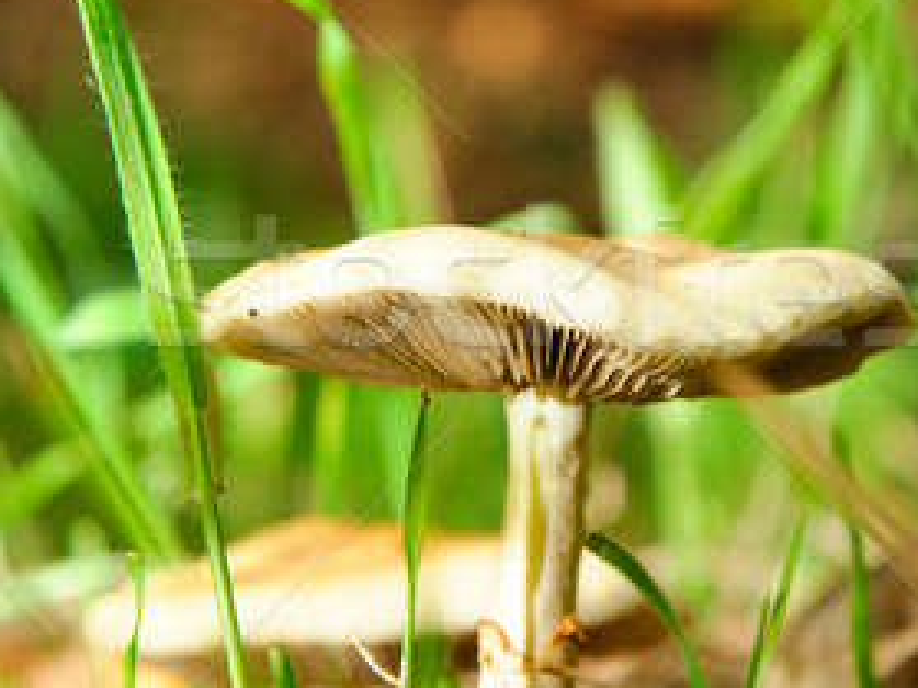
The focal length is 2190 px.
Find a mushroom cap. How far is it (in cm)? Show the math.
Location: (564, 311)
Edges: (202, 311), (913, 317)
Size in pixels = √((913 - 202)² + (317 - 311)²) = 711 px
Actual size ≈ 5.4 cm
Distance = focal length × actual size / size in pixels = 2190 × 5.4 / 711 = 16.6 cm
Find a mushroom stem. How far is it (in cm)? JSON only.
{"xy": [531, 666], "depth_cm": 18.6}
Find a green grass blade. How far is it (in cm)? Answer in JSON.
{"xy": [409, 643], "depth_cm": 15.6}
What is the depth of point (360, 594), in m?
0.21
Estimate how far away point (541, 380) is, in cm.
18.8
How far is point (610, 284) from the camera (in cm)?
16.3
